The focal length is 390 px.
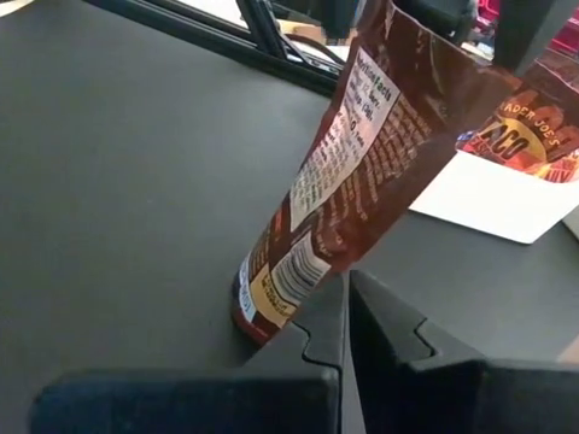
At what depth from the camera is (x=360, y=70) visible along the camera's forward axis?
0.130m

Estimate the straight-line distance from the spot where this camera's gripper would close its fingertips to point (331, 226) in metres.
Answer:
0.023

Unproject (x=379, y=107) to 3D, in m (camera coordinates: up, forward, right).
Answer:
(0.033, 0.117, 0.027)

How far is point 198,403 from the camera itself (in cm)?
3.5

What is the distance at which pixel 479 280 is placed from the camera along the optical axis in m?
0.275

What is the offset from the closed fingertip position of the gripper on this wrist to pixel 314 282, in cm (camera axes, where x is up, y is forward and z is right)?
(-0.4, 2.9, -0.6)

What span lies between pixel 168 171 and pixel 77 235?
0.076 meters

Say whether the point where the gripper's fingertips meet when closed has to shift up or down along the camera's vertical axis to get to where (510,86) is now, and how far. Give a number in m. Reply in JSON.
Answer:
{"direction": "up", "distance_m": 0.048}

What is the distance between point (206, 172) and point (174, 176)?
2.2cm

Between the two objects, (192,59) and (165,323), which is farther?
(192,59)

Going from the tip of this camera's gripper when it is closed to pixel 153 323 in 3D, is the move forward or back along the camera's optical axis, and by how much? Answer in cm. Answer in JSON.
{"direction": "forward", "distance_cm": 6.0}

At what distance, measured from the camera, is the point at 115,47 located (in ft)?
1.223

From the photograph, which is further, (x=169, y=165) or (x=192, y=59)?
(x=192, y=59)

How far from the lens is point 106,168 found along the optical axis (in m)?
0.236

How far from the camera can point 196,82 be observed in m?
0.372

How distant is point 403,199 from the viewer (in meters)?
0.106

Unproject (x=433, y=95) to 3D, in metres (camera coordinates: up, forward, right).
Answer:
(0.031, 0.098, 0.037)

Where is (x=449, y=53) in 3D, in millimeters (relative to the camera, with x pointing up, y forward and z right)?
(40, 93, 39)

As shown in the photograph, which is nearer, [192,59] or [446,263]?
[446,263]

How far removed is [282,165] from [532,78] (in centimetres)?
23.7

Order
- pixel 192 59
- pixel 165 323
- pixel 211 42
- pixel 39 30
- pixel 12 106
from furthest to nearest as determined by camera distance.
pixel 211 42
pixel 192 59
pixel 39 30
pixel 12 106
pixel 165 323

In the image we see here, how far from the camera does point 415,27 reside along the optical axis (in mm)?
106

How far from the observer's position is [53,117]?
10.13 inches

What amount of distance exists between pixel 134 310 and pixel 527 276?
28.6 centimetres

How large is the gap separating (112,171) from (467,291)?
0.241m

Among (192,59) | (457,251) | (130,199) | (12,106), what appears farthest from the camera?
(192,59)

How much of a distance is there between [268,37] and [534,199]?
0.328 meters
